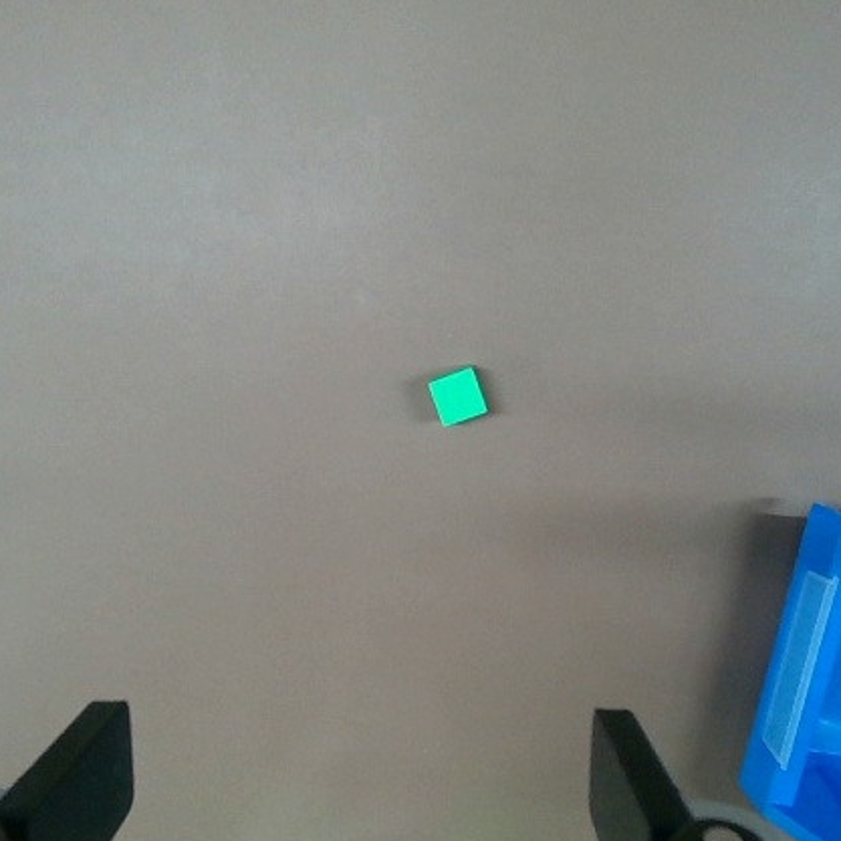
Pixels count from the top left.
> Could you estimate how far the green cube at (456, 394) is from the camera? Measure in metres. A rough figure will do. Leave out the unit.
0.59
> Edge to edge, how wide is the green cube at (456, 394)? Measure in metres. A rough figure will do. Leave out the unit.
0.04
